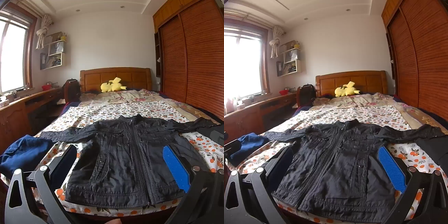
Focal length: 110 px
1. dist the black zip-up jacket @ [125, 155] to the yellow plush @ [112, 85] in feet? Digits only.
5
2. Does the black zip-up jacket @ [125, 155] lie farther from the camera than the wardrobe @ [198, 60]? Reply YES or NO.
NO
3. Which of the two, the bed @ [121, 108] or the yellow plush @ [112, 85], is further from the camera?
yellow plush
4. Give me the range from the camera to the spot at pixel [47, 112]. (Unit: feet) Digits only.
5
5. how far between the wardrobe @ [198, 60] and the spot at pixel [86, 34]
(Unit: feet) Digits only.
7
6. Now find how far the bed @ [121, 108] is from the spot at pixel [118, 92]. (Unit: feet) Digits only.
3
